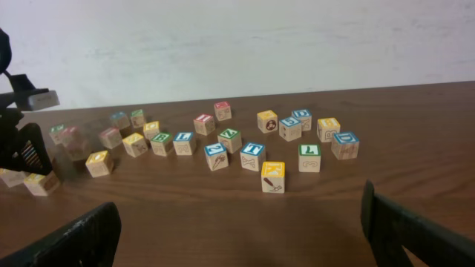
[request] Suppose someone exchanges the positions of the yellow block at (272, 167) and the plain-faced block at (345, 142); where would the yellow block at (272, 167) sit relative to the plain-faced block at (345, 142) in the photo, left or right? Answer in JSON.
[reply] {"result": "right"}
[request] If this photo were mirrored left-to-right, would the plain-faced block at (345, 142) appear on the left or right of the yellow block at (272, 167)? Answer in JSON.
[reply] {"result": "left"}
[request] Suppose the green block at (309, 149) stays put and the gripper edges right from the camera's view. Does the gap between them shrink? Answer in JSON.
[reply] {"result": "yes"}
